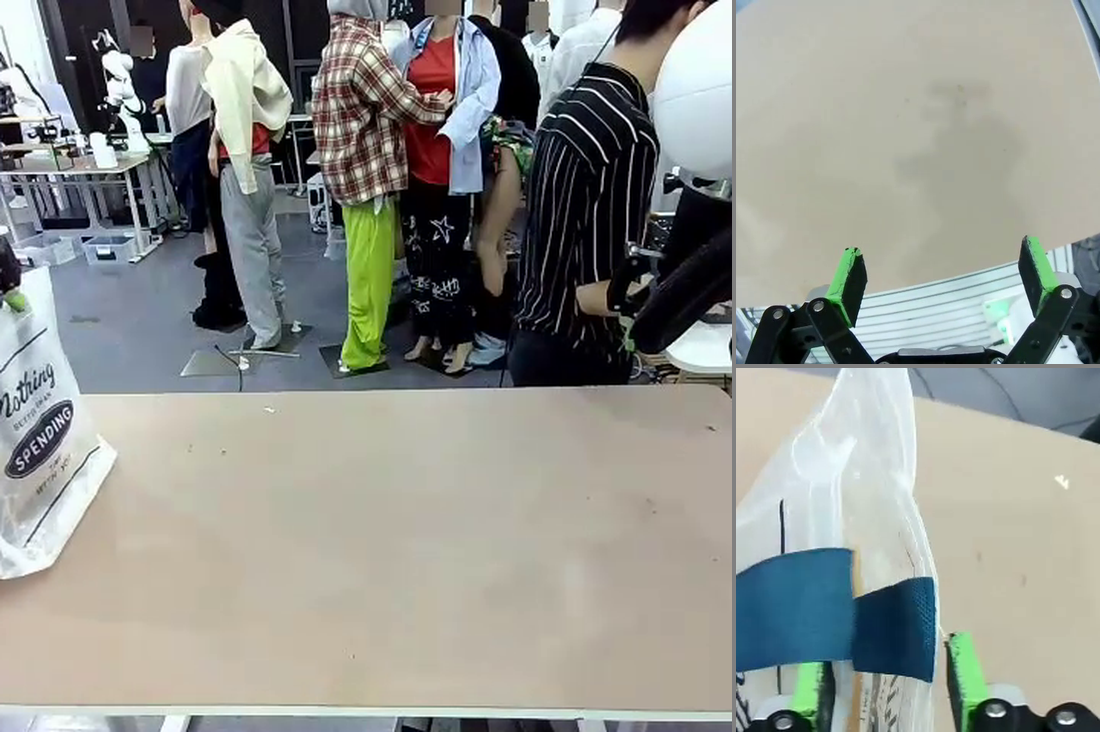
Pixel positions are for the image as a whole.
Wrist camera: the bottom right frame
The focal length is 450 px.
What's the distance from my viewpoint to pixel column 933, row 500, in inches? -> 18.7 in, roughly.
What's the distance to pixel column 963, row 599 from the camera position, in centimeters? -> 46.4 cm from the camera.
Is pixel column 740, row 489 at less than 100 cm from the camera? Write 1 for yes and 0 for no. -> 1
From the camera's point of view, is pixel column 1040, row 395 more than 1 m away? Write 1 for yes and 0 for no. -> 1
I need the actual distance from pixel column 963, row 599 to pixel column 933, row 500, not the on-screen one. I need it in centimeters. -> My estimate is 10.6 cm.
